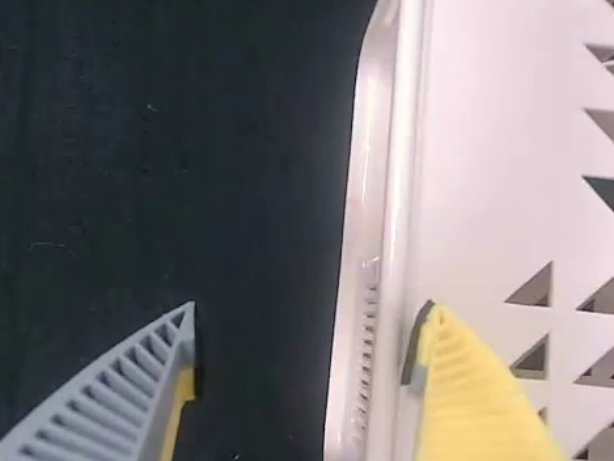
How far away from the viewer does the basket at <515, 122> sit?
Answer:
15.4 cm
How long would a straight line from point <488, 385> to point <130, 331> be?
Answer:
13.1 cm
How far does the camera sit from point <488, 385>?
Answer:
10.8 cm
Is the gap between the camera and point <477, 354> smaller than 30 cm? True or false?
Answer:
true
